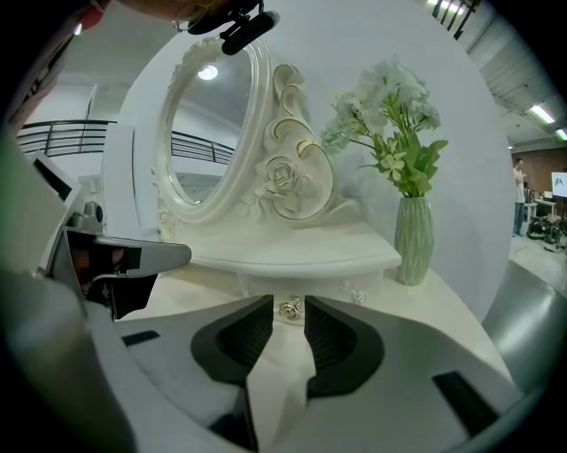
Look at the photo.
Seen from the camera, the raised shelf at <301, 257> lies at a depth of 11.3 cm.
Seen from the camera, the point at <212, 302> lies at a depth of 20.8 cm.
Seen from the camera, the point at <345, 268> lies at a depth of 8.7 cm.
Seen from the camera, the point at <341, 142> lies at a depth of 12.1 cm.
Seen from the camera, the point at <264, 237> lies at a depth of 25.2 cm.
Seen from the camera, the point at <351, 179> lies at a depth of 23.8 cm.
